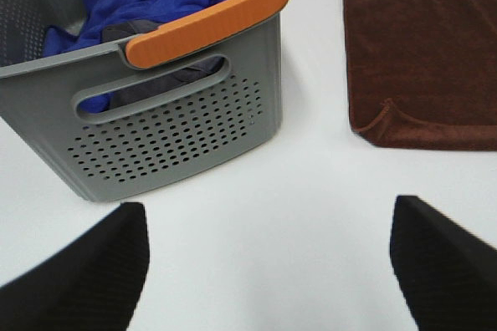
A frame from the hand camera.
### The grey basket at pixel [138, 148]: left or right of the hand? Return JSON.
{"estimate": "left"}

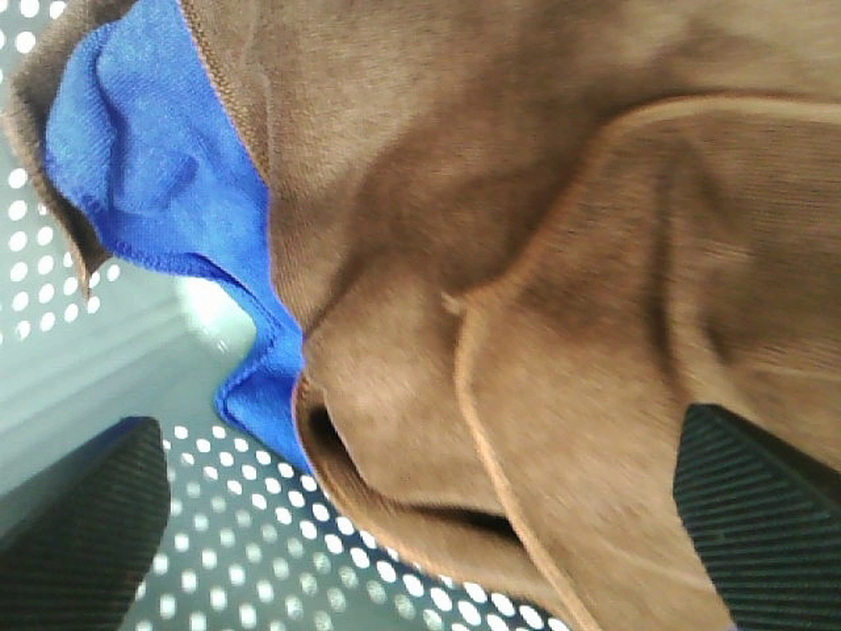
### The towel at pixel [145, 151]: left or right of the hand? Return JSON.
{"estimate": "left"}

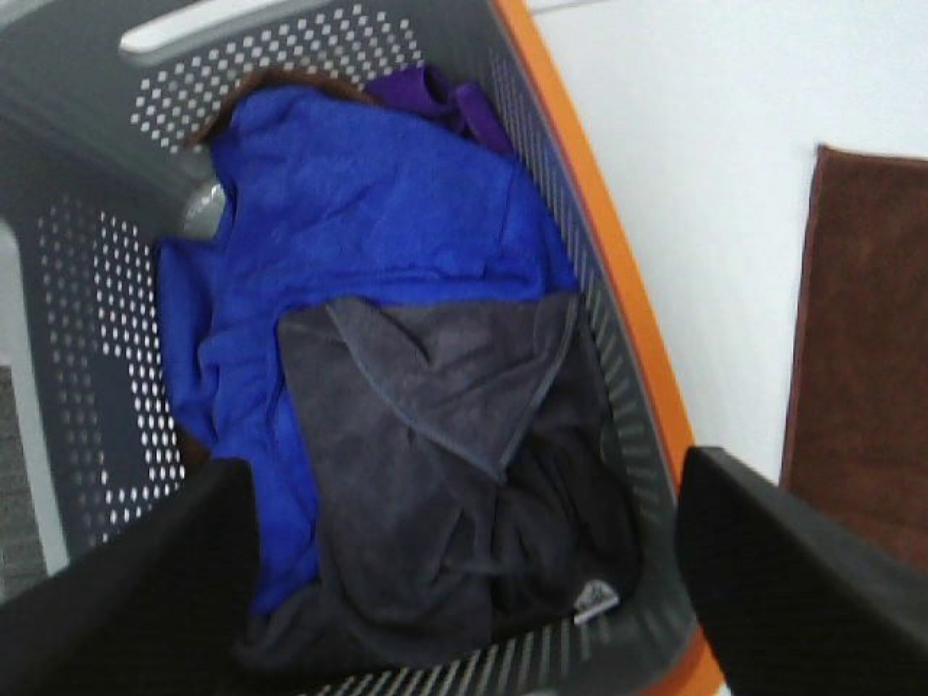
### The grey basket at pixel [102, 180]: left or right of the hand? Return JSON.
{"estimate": "left"}

